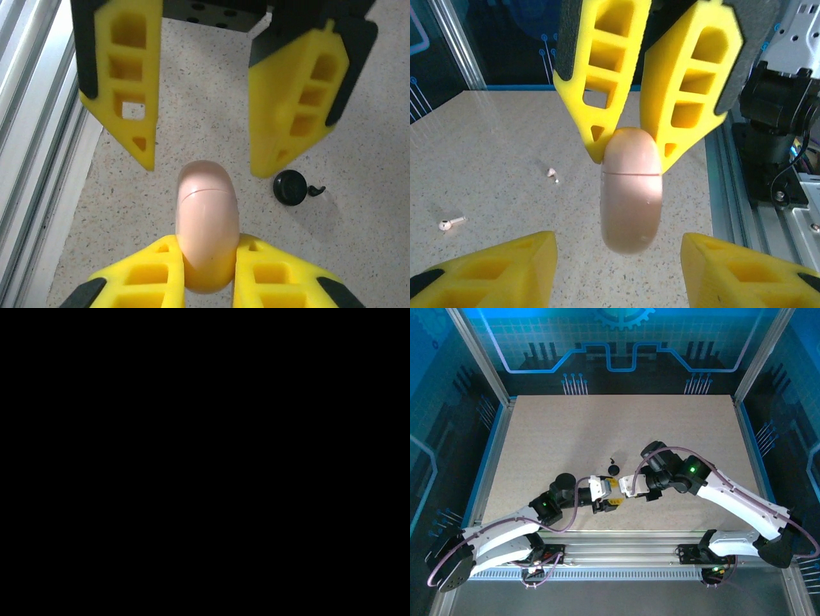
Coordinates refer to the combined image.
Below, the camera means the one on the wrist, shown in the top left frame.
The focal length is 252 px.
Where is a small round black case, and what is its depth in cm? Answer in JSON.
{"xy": [291, 187], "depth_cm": 33.5}
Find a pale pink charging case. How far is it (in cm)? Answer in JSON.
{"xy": [203, 212], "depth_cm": 7.7}
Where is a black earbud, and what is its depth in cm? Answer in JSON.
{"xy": [315, 188], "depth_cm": 35.8}
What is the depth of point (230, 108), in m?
0.34
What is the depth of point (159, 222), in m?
0.29
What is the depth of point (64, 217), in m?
0.26
